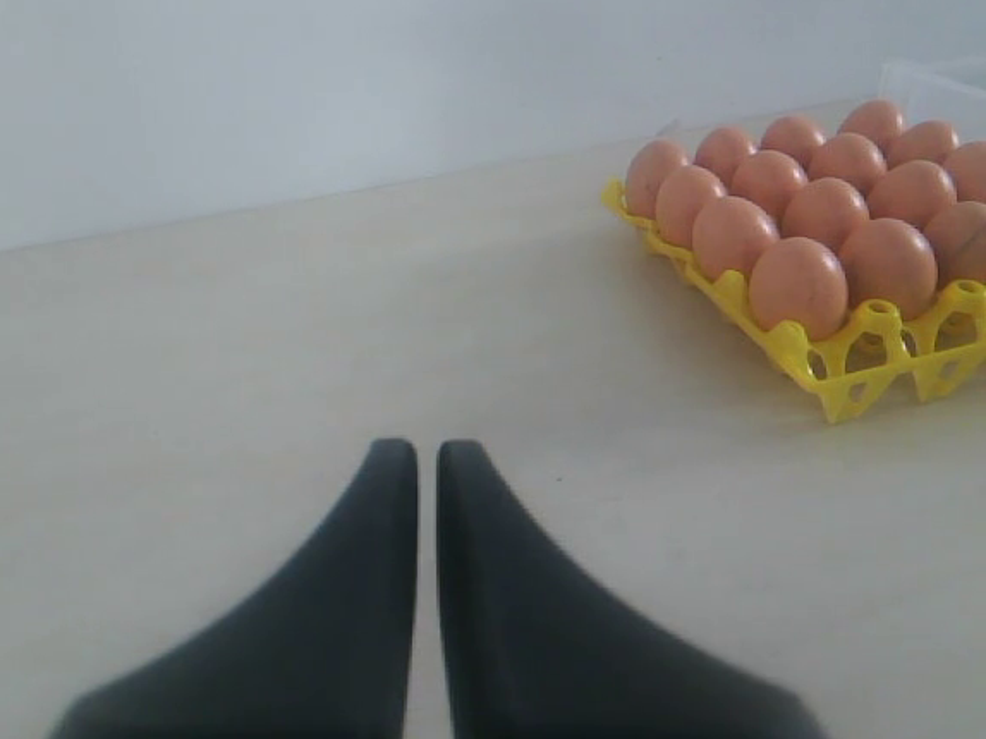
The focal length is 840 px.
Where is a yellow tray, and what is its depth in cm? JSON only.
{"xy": [851, 368], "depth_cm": 38.0}
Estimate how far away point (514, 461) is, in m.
0.392
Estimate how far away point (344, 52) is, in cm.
64.2
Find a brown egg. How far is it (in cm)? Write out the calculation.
Pixel: (797, 282)
Endpoints: (798, 238), (798, 322)
Apparent span = 322 - 238 = 84 px
Real span ≈ 3.8 cm
Distance from the camera = focal length · real span / apparent span = 840 · 3.8 / 84 = 38.0 cm
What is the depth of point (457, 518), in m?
0.092
